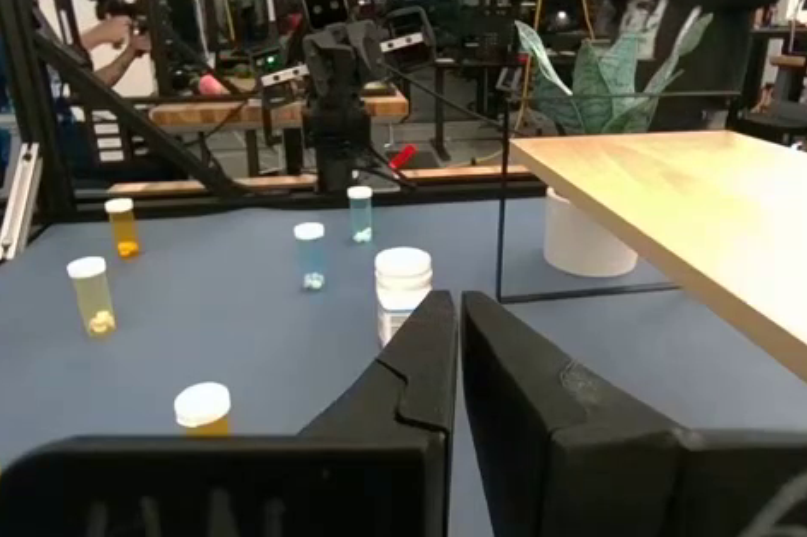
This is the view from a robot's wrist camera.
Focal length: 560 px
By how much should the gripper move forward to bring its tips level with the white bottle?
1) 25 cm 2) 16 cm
1
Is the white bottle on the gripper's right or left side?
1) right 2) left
2
